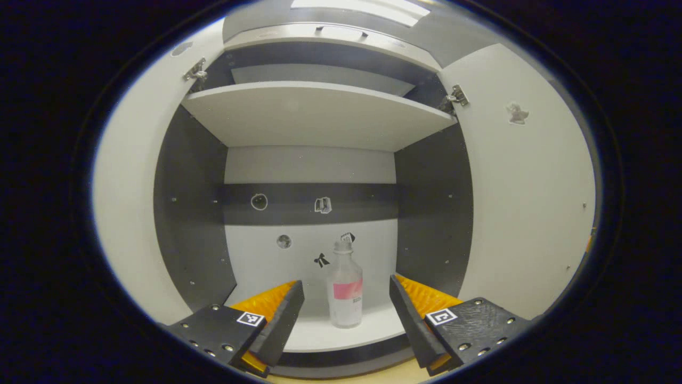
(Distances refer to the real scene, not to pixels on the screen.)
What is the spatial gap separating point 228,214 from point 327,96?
39.6cm

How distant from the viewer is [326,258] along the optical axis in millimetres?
442

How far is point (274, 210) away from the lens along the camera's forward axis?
416mm

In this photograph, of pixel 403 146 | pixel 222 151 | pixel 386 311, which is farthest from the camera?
pixel 403 146

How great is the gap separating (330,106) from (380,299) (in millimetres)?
499

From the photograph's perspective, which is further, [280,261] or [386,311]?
[280,261]

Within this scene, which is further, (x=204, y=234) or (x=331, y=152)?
(x=331, y=152)

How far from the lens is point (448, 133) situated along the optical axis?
30.0 centimetres

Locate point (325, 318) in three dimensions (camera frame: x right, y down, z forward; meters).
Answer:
(-0.033, 0.299, 0.274)

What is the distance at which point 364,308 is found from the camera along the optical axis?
1.033 ft

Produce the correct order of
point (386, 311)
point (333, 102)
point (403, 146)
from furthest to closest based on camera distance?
1. point (403, 146)
2. point (386, 311)
3. point (333, 102)

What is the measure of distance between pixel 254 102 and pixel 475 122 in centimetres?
40.0

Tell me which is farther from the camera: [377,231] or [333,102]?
[377,231]

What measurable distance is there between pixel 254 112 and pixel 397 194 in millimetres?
460

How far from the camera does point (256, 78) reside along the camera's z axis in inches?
11.88

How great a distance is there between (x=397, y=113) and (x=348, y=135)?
14.4 centimetres

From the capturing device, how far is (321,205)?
0.449 metres

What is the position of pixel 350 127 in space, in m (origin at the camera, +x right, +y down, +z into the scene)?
(0.021, -0.171, 0.347)

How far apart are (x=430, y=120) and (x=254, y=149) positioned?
17.52 inches

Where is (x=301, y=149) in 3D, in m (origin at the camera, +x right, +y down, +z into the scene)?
(-0.109, -0.144, 0.446)

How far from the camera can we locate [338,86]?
211 mm

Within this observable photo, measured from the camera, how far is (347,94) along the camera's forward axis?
0.732 feet

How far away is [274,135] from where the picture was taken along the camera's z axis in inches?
14.43
